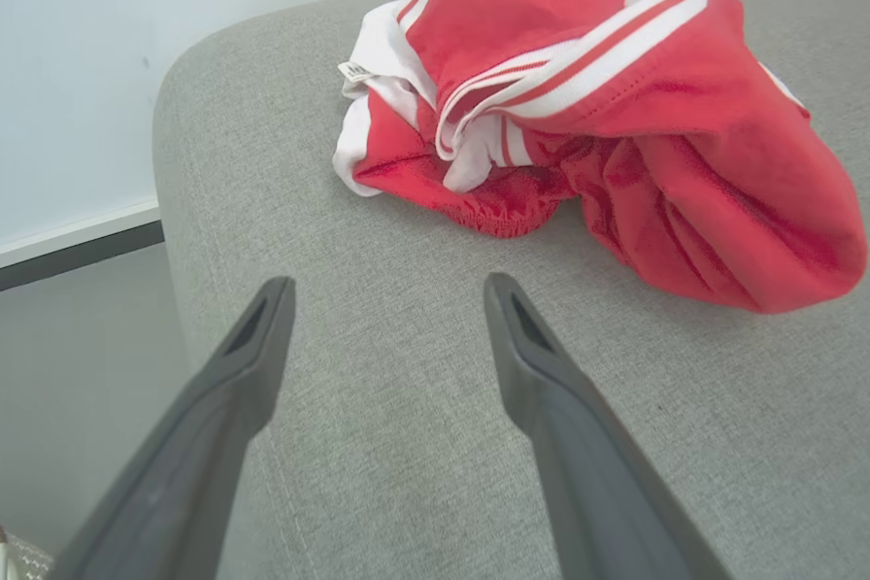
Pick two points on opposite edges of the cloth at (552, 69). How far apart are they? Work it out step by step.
True size ≈ 20.9 cm
Edges: (370, 12), (836, 159)
Size in the image = sqrt((836 - 370)^2 + (159 - 12)^2) = 489 px
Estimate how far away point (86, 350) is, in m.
0.541
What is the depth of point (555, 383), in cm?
8.3
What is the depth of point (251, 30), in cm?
35.7
